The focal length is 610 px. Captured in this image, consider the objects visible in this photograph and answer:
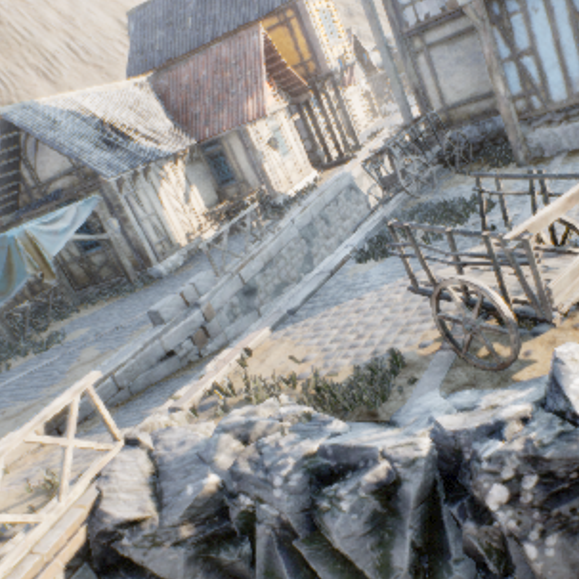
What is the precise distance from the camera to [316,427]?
697 cm

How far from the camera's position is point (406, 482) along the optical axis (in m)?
5.72

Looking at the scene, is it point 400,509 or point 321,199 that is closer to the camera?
point 400,509

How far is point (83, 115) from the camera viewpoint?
21.3 meters

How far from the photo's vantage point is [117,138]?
21229 millimetres

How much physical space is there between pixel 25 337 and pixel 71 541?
1369 cm

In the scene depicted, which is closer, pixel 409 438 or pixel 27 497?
pixel 409 438

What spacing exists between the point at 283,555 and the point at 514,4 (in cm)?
1255

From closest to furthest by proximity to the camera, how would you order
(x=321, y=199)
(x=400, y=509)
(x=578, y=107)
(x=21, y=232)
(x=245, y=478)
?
(x=400, y=509)
(x=245, y=478)
(x=578, y=107)
(x=21, y=232)
(x=321, y=199)

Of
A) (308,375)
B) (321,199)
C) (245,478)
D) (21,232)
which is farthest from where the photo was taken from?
(321,199)

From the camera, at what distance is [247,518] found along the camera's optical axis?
6949 mm

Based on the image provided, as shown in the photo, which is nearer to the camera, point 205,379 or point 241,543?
point 241,543

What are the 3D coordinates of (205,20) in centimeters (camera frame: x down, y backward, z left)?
(-1188, -2769, 355)

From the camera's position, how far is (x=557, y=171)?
12751 mm

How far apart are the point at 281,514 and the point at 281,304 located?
19.5 feet

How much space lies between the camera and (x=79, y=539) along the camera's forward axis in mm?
7453

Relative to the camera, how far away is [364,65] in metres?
41.3

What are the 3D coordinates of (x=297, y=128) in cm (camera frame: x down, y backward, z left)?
(-735, -2830, -50)

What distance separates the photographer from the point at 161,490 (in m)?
7.44

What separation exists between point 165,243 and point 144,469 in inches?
549

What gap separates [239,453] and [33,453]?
17.9ft

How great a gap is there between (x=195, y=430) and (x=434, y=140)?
1171 cm

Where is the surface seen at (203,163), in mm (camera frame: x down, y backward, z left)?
(-4819, -24034, 3159)
